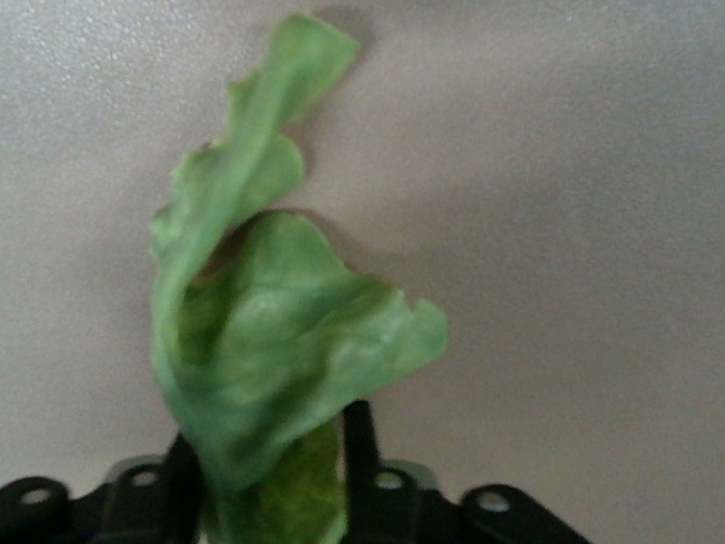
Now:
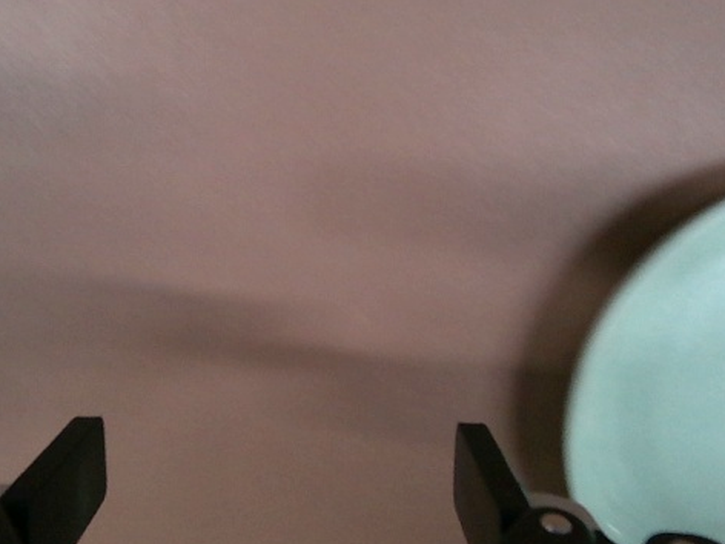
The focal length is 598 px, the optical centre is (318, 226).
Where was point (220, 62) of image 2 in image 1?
out of view
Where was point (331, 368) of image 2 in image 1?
out of view
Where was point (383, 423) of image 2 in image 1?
out of view
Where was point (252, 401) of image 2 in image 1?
out of view
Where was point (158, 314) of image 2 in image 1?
out of view
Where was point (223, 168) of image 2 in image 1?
out of view
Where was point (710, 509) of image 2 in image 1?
out of view
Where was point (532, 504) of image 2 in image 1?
on the gripper
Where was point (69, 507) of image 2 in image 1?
on the gripper
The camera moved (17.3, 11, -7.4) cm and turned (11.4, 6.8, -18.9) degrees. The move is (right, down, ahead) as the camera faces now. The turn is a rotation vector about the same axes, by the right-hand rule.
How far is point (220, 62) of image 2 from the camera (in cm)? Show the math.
Same point in image 1: out of view, so can't triangulate
Depth by eye ≈ 21.8 cm
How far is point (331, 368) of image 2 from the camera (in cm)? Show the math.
Same point in image 1: out of view, so can't triangulate
Depth by eye ≈ 23.9 cm
